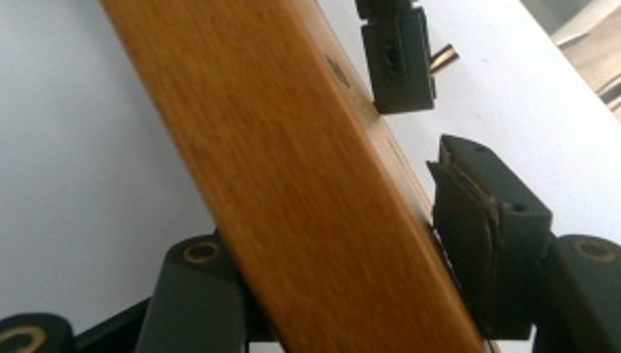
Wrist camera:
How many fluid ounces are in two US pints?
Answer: Two US pints equal 32 US fluid ounces.
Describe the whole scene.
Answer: A smooth brown wooden piece runs diagonally across the view, between dark gripper parts near the bottom of the frame. Another small dark block-like part with a brass-coloured pin sits near the top, and the background is mostly a plain pale surface.
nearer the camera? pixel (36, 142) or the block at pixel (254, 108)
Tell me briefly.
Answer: The block at pixel (254, 108) is nearer.
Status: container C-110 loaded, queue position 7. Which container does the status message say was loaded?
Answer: C-110
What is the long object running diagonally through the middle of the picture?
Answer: A brown wooden bar
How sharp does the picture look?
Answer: Rather soft and slightly blurry
